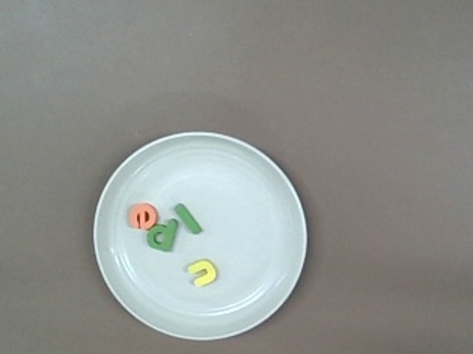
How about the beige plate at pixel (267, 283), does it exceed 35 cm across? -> No
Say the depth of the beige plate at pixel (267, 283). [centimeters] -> Roughly 57.1 cm.
